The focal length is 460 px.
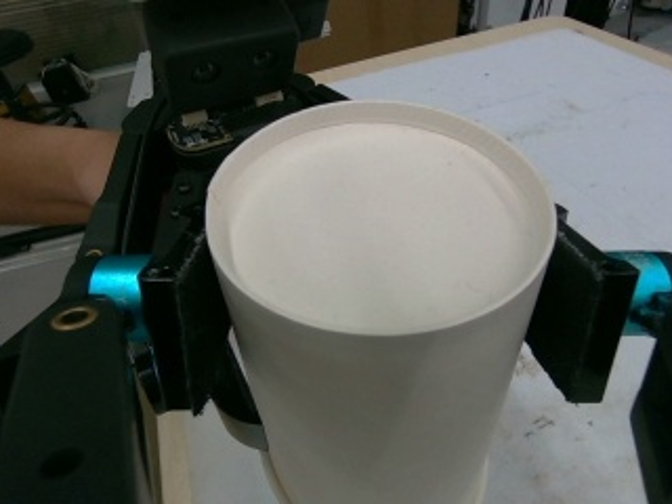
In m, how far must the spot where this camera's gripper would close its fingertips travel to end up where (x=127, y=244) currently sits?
0.071

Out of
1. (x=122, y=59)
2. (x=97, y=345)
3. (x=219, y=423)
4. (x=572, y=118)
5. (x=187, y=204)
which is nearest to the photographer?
(x=97, y=345)

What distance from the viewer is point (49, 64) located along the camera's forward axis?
1982 millimetres

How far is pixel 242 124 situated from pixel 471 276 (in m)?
0.117

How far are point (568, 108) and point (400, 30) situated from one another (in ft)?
5.122

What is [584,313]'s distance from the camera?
7.5cm

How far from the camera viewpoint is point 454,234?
0.076m

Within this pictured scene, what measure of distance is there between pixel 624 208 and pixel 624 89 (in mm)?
193

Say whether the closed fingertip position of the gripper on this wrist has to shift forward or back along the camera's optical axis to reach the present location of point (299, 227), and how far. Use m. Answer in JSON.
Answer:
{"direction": "back", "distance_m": 0.035}

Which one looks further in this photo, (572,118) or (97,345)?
(572,118)

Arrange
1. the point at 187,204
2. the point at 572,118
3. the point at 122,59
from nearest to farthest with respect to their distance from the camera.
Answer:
the point at 187,204, the point at 572,118, the point at 122,59

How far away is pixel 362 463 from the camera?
85 mm

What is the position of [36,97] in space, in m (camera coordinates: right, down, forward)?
(-1.356, -0.700, 2.038)

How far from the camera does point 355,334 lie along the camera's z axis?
6.3cm

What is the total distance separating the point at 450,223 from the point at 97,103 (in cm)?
235.2

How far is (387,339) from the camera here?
63 millimetres

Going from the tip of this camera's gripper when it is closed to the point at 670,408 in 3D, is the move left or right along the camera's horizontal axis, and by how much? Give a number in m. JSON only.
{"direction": "right", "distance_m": 0.041}

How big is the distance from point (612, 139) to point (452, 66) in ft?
0.665

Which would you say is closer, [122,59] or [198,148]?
[198,148]

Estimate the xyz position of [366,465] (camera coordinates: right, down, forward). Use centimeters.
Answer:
(0.6, 4.0, 8.5)

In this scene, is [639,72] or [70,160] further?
[639,72]

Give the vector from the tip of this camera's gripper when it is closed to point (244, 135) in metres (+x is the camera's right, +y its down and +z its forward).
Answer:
(-0.040, -0.047, 0.047)

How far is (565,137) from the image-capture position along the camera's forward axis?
1.268 feet

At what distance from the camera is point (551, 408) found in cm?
21.8

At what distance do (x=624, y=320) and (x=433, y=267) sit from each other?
0.106 feet

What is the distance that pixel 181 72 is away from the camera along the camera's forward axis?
143 mm

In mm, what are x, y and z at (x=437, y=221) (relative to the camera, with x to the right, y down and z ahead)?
(17, -5, 77)
